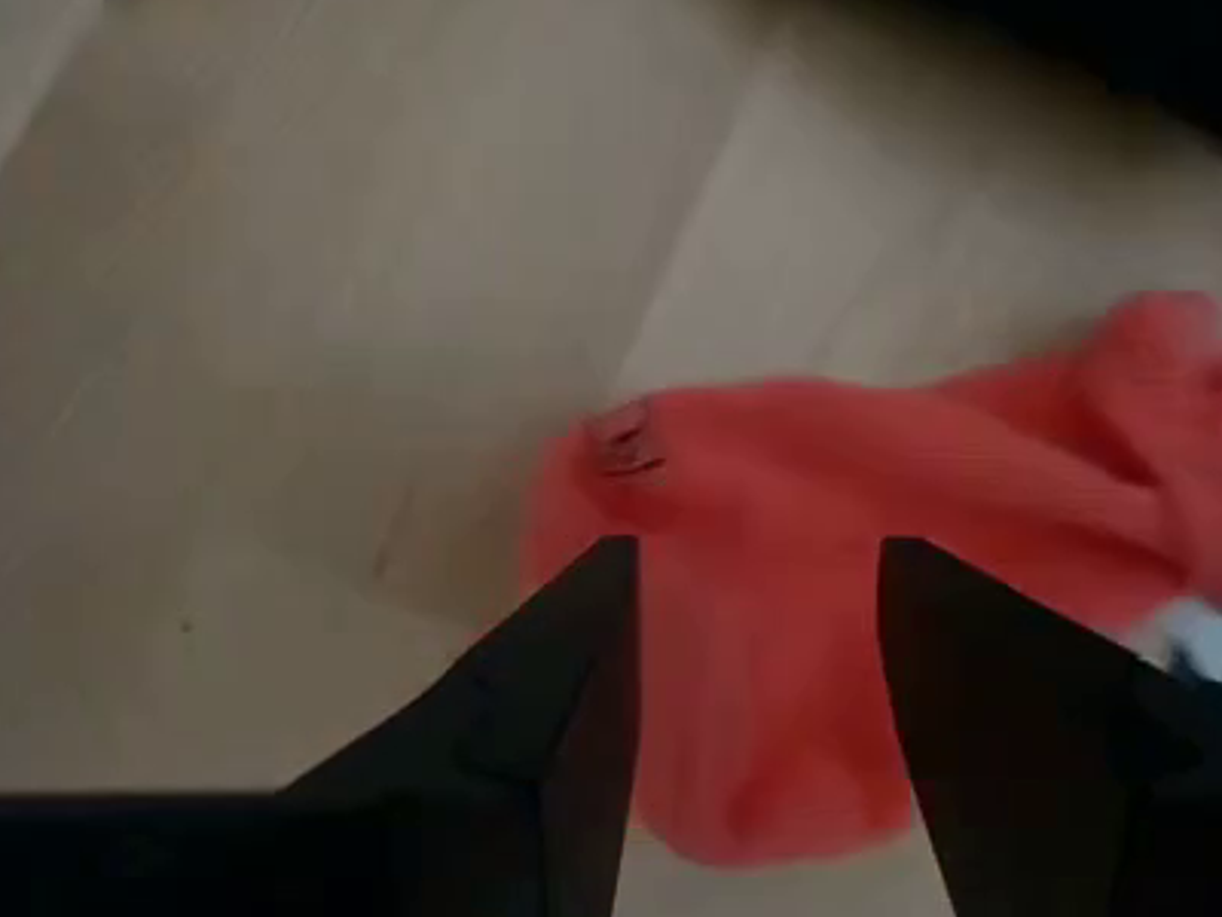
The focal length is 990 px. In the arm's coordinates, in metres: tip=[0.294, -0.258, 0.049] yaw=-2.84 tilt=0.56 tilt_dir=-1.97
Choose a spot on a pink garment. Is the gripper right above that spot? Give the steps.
Pink garment: at (1082, 466)
Where the gripper would land: (669, 565)
Offset right in the picture ≈ 0.060 m
Offset up in the picture ≈ 0.014 m
Picture right, in the arm's axes = (cos(yaw), sin(yaw)) = (cos(-2.84), sin(-2.84)) = (-0.955, -0.297)
Picture up, in the arm's axes = (-sin(yaw), cos(yaw)) = (0.297, -0.955)
Move = offset right × picture right + offset up × picture up = 0.060 × (-0.955, -0.297) + 0.014 × (0.297, -0.955) = (-0.053, -0.031) m
New position = tip + move = (0.294, -0.258) + (-0.053, -0.031) = (0.241, -0.289) m
Length of the move = √((-0.053)² + (-0.031)²) = 0.061 m
Lined up (within 0.02 m)? 0.061 ≥ 0.02, so no
